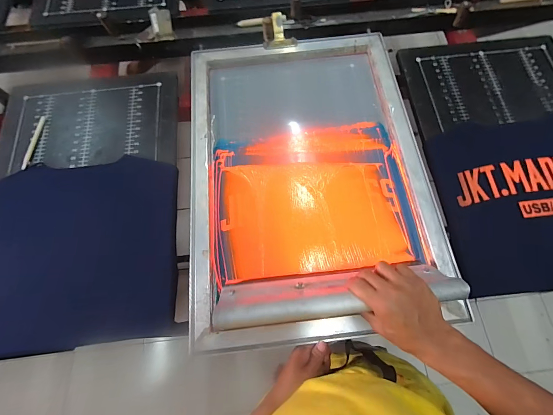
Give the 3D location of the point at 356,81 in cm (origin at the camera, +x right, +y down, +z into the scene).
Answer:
(19.2, -30.1, 66.6)

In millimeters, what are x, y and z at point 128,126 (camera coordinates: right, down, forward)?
(-334, -184, 649)

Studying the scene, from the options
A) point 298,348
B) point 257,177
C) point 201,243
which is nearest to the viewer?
point 298,348

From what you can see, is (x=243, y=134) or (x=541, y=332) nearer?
(x=243, y=134)

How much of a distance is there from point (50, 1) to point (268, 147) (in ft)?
2.466

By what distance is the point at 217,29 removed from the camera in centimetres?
72.5

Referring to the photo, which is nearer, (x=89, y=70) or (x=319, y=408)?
(x=319, y=408)

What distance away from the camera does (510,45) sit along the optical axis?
2.256 ft

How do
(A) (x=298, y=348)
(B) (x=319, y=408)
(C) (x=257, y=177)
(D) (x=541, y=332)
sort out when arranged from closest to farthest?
1. (B) (x=319, y=408)
2. (A) (x=298, y=348)
3. (C) (x=257, y=177)
4. (D) (x=541, y=332)

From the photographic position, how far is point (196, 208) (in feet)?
1.800

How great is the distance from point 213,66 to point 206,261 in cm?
48.0

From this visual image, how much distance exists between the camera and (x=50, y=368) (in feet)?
3.923

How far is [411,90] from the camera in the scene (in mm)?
651

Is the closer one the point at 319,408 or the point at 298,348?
the point at 319,408

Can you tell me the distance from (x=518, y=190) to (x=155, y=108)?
80.7 cm

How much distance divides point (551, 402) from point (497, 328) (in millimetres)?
1124

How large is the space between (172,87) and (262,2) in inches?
13.73

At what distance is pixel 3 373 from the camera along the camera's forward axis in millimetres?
1161

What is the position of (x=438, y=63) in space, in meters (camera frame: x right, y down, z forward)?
(0.394, -0.350, 0.671)

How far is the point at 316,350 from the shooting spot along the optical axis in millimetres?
454

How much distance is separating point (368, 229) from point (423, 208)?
4.27 inches

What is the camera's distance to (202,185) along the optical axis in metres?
0.565

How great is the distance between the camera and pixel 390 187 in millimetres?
568
